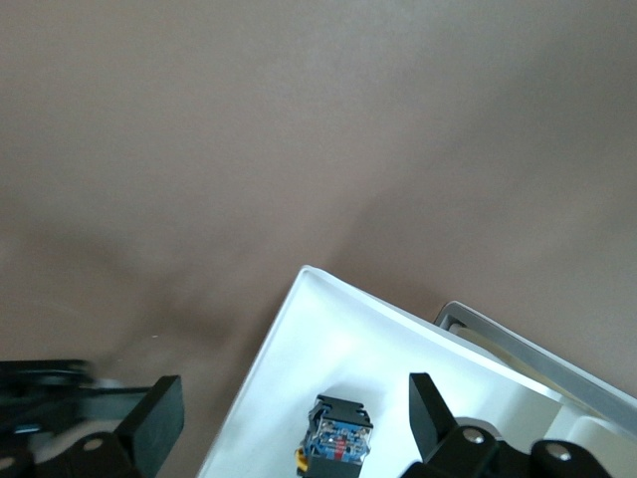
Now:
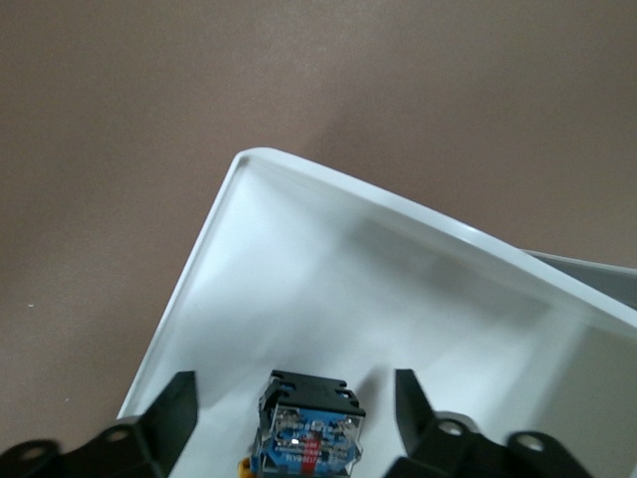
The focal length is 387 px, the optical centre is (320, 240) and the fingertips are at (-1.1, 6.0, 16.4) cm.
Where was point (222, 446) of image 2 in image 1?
[286, 439]
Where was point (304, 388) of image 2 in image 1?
[337, 408]
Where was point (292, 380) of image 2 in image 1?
[330, 402]
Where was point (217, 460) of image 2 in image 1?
[283, 447]
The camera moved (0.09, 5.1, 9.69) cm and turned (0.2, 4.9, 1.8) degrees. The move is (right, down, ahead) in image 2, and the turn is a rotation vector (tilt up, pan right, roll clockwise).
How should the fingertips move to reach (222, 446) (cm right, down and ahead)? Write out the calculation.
In image 1: (286, 439)
Lens distortion: small
Without the rotation = (286, 439) rotated by (-0.2, -4.9, -1.8) degrees = (259, 444)
Disparity in x = 259 - 222 = 37 px
Pixels from centre = 259 - 320 = -61 px
Depth = (focal length * move right - pixels from centre * move ahead) / disparity = (387 * 0.09 - (-61) * 9.69) / 37 = (34.83 - (-591.09)) / 37 = 625.92 / 37 = 16.9 cm
Right of the camera ≈ -4.4 cm
Down from the camera ≈ 9.1 cm
Offset = (right, down, depth) - fingertips = (-4.4, 9.1, 16.9) - (-1.1, 6.0, 16.4) = (-3.3, 3.1, 0.5) cm
Between the fingers? no
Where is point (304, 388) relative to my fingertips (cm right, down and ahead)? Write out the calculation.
In image 1: (337, 408)
Lens distortion: small
Without the rotation = (337, 408) rotated by (-0.2, -4.9, -1.8) degrees = (309, 409)
Disparity in y = 409 - 388 = 21 px
Pixels from centre = 409 - 240 = 169 px
Depth = (focal length * move down - pixels from centre * move ahead) / disparity = (387 * 5.1 - 169 * 9.69) / 21 = (1973.7 - 1637.61) / 21 = 336.09 / 21 = 16.0 cm
Right of the camera = (x - centre x) * depth / focal length = (304 - 320) * 16.0 / 387 = -0.7 cm
Down from the camera = (y - centre y) * depth / focal length = (388 - 240) * 16.0 / 387 = 6.1 cm
Offset = (right, down, depth) - fingertips = (-0.7, 6.1, 16.0) - (-1.1, 6.0, 16.4) = (0.4, 0.1, -0.4) cm
Between the fingers? yes
